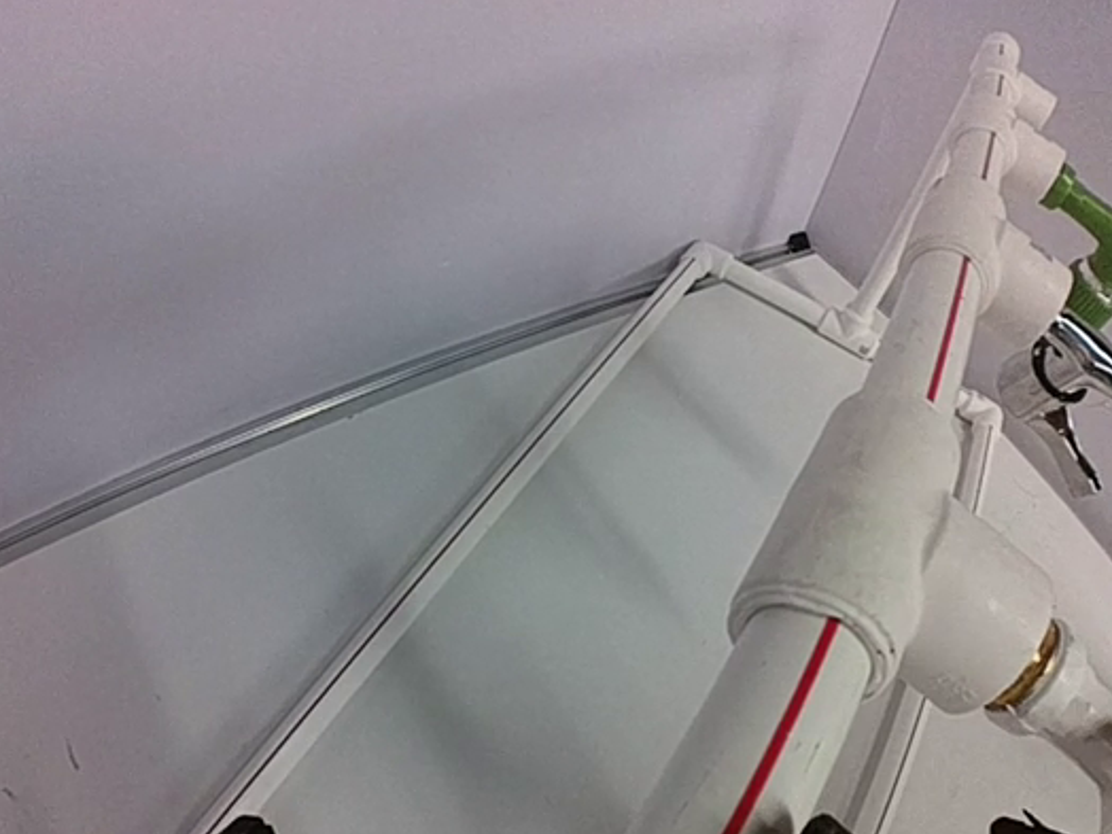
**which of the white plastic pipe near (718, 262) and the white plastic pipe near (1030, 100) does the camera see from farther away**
the white plastic pipe near (718, 262)

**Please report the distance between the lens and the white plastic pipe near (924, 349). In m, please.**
approx. 0.168 m

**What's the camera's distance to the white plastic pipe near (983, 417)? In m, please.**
approx. 0.709 m

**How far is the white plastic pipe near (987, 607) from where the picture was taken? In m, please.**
approx. 0.123 m

